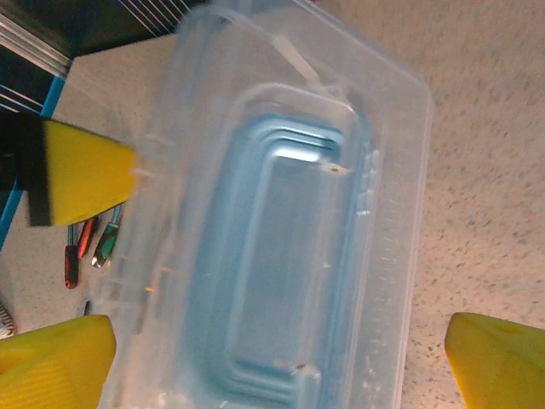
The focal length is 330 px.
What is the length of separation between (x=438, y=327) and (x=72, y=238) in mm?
520

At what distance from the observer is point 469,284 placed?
25.8 centimetres

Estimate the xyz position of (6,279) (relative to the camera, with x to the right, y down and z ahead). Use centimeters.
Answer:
(-48.8, 13.0, 60.2)

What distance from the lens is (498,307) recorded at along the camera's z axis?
0.24 meters

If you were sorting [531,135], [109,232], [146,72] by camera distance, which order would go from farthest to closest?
[146,72]
[109,232]
[531,135]

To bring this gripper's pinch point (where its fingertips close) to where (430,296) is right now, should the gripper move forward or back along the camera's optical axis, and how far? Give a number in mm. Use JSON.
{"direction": "forward", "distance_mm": 176}

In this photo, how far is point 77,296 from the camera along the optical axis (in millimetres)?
489

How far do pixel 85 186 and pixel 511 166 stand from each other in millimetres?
306

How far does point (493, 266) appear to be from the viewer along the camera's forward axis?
25.4 cm

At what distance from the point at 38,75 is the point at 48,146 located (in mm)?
744

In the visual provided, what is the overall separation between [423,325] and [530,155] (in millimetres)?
159

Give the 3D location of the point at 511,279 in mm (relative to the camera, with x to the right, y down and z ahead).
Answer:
(177, 53, 246)

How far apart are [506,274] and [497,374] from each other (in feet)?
0.71

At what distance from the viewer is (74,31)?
25.39 inches

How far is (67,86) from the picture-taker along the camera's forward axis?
2.289 ft

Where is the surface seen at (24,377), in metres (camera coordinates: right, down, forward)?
(-0.048, 0.033, 0.063)

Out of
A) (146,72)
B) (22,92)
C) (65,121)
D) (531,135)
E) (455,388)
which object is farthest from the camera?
(22,92)

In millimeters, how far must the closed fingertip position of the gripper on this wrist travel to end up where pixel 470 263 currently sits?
229

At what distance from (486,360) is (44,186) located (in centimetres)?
20.5

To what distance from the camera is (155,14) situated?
0.54 meters

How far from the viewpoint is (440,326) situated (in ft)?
0.85

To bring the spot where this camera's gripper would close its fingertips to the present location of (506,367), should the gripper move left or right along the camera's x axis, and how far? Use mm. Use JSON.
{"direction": "right", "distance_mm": 48}

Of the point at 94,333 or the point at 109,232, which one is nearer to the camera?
the point at 94,333

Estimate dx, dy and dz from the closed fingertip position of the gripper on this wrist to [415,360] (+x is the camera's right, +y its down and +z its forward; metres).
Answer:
(0.111, 0.086, 0.169)

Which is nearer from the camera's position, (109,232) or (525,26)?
(525,26)

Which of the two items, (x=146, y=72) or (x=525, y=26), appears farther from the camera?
(x=146, y=72)

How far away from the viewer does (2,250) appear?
0.64 m
